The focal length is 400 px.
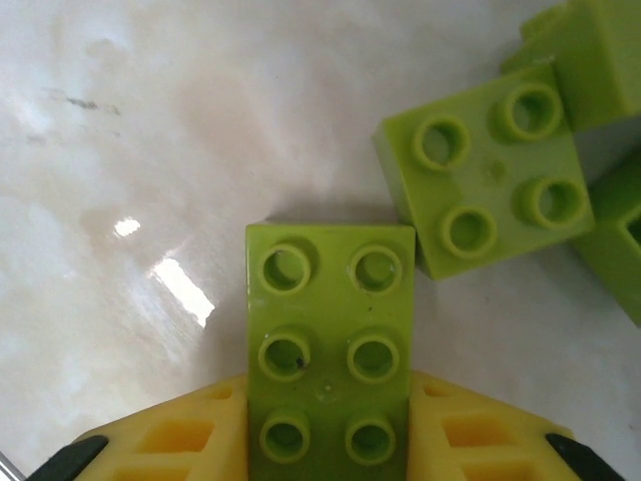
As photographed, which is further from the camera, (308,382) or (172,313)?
(172,313)

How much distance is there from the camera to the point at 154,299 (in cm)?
9.4

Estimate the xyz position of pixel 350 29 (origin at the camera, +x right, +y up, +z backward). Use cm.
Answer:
(0.6, 4.7, -8.6)

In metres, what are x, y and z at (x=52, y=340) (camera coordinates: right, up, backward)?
(-0.066, -0.023, -0.096)

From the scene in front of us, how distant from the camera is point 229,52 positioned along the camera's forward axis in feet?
0.287

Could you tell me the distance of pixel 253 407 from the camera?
0.076m

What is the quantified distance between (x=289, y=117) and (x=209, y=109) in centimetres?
1.8

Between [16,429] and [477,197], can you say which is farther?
[16,429]

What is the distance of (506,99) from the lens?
0.066 meters

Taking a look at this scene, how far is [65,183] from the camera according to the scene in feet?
0.300

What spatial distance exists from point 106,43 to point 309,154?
0.052m

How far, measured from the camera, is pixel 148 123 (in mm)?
90

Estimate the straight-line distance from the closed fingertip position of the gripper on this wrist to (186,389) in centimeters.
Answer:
3.4

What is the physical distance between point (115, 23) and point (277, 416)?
0.091 meters

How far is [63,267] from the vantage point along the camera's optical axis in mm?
94

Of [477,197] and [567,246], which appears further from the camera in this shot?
[567,246]

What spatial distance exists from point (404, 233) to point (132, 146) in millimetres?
65

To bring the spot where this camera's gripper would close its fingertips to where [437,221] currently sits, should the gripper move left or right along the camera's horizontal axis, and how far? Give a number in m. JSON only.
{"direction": "right", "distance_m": 0.020}

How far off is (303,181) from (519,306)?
5.8cm

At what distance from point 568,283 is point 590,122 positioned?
0.042 meters

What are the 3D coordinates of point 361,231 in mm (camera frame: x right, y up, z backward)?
(7, 2, -71)

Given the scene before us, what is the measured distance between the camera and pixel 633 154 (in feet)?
0.283

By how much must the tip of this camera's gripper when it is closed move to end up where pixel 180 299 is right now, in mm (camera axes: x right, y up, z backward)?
(-34, 22, -1)

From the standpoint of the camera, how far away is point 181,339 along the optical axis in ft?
0.311
